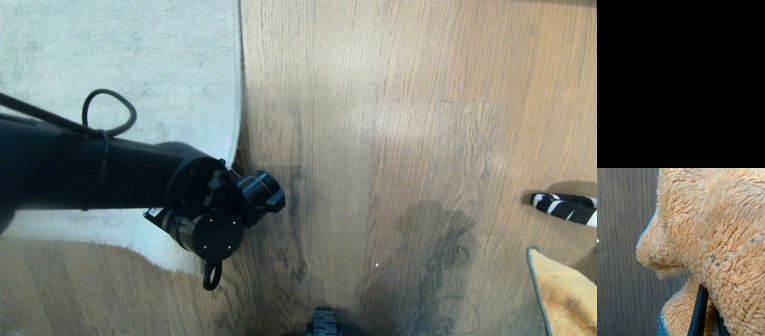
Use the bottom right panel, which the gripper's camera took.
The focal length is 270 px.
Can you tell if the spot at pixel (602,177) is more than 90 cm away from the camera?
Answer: Nope
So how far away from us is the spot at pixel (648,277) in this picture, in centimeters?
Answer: 45.6
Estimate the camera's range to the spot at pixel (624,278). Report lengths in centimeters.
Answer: 46.3
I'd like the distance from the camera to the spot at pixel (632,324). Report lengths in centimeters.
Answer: 49.4
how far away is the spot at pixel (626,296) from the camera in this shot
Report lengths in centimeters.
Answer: 47.5
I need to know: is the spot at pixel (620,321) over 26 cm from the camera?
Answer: Yep
